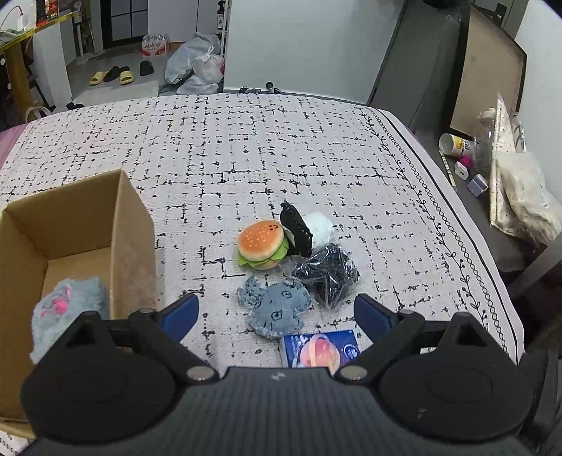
Which is more close to camera, the spot at (143,63) or the point at pixel (276,310)?
The closer one is the point at pixel (276,310).
So how far away from us is the point at pixel (321,347) in this picture, in cm?
I'd estimate 21.0 cm.
Can you tell me whether the spot at (466,232) or the point at pixel (70,309) is closer to the camera?
Pretty sure it's the point at pixel (70,309).
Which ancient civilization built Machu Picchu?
The Inca
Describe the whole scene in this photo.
A white speckled table holds a small cluster of items, including a toy burger, crumpled plastic in black and grey-blue, and a flat blue pack. An open cardboard box stands on the left, and black gripper fingers reach in from the bottom. Behind the table there are bags on the floor and some footwear near a doorway.
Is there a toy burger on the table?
Yes, there is.
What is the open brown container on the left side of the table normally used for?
Holding or storing things
